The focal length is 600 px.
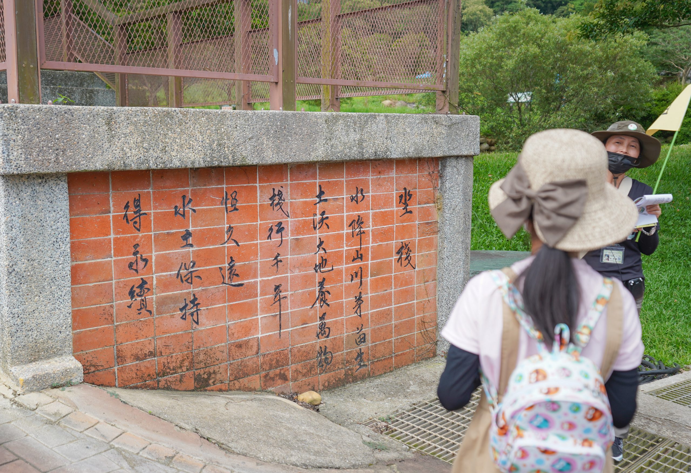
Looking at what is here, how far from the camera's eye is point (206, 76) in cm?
374

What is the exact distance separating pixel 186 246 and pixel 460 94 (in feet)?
48.3

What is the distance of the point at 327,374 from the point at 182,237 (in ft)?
5.34

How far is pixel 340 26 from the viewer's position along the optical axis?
15.2ft

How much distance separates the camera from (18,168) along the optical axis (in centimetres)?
297

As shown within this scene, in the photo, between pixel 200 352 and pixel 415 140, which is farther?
pixel 415 140

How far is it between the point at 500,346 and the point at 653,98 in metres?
21.1

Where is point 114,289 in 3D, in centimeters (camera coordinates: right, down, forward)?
(-134, 31, 350)

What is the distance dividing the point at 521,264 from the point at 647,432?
9.59 ft

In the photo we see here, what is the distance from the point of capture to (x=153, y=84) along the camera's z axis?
5375 mm

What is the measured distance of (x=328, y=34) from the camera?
4582 millimetres

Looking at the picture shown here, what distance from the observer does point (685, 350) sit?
18.5 ft

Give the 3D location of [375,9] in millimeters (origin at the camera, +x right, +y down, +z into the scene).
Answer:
(242, -1821, 4855)

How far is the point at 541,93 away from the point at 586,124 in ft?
7.15

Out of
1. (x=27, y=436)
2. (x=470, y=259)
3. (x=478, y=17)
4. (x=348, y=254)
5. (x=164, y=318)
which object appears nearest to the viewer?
(x=27, y=436)

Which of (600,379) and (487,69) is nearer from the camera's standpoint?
(600,379)

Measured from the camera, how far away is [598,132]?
365 cm

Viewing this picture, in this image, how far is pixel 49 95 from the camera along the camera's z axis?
18.7 ft

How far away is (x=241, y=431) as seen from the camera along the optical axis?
3264 mm

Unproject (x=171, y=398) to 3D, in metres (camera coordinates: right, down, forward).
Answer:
(-1.01, 0.94, 3.50)

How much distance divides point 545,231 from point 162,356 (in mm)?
2828

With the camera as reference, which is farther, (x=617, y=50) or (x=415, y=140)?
(x=617, y=50)

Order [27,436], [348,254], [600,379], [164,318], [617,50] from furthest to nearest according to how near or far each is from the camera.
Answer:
[617,50], [348,254], [164,318], [27,436], [600,379]
